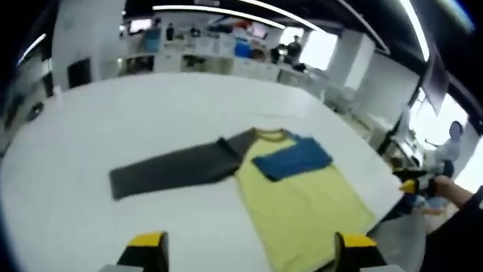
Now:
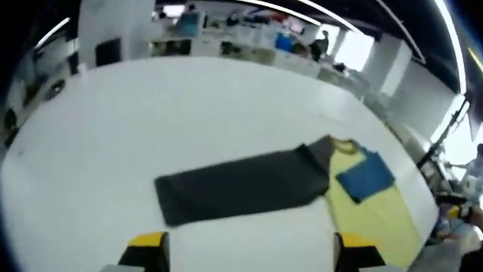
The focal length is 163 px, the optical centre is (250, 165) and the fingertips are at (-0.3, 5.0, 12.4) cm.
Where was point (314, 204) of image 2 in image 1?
[223, 182]
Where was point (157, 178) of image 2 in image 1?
[111, 171]
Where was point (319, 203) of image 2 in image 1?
[228, 181]
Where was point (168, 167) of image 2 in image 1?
[121, 160]
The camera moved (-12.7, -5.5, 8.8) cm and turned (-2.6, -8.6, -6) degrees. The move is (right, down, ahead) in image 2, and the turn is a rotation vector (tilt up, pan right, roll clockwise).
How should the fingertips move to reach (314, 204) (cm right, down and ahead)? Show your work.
Same point in image 1: (223, 182)
Lens distortion: too large to triangulate
Estimated depth ≈ 27.9 cm
Right of the camera ≈ 12.0 cm
Down from the camera ≈ 7.3 cm
From the fingertips = (right, down, depth) - fingertips = (12.0, 7.3, 27.9) - (-0.3, 5.0, 12.4) = (12.3, 2.3, 15.5) cm
Between the fingers? no
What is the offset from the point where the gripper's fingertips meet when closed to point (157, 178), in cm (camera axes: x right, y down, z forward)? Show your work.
Same point in image 1: (111, 171)
Lens distortion: too large to triangulate
Estimated depth ≈ 23.7 cm
Right of the camera ≈ -15.2 cm
Down from the camera ≈ 2.2 cm
From the fingertips = (right, down, depth) - fingertips = (-15.2, 2.2, 23.7) - (-0.3, 5.0, 12.4) = (-14.9, -2.8, 11.3) cm
Between the fingers? no
